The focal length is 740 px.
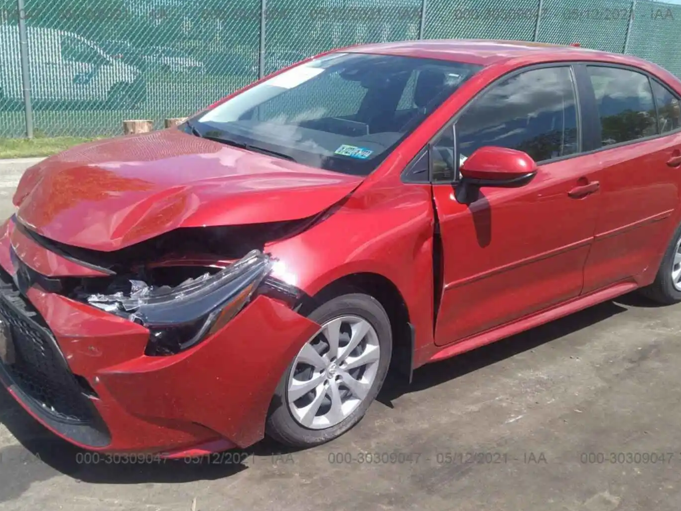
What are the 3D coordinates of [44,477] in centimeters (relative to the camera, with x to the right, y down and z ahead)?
(-117, 87, 285)

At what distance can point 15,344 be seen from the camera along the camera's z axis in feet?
9.55

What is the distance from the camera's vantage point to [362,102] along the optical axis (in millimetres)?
3816

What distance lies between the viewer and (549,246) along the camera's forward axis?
388 cm

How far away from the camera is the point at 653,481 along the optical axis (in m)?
3.11

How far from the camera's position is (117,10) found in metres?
9.86

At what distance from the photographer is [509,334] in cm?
389

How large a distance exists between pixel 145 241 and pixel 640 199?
9.85ft

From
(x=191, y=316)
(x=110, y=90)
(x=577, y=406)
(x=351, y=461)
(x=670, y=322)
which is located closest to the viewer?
(x=191, y=316)

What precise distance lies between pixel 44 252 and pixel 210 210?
0.71 metres

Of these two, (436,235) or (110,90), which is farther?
(110,90)

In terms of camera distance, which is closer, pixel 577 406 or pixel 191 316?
pixel 191 316

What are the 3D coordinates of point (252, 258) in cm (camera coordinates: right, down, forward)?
(-33, 1, 277)

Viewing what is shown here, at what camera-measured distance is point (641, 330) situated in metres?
4.78

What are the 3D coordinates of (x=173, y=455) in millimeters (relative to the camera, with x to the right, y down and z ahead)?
(-634, 760, 2759)

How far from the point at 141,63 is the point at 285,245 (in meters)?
8.23

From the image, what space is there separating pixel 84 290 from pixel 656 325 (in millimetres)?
3706

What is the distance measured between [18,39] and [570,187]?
303 inches

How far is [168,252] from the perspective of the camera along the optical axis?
282 cm

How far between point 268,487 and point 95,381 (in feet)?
2.65

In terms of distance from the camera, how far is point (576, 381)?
4001 millimetres

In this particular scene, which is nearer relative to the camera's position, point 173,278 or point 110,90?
point 173,278

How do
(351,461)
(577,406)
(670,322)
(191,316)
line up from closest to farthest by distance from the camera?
(191,316) < (351,461) < (577,406) < (670,322)
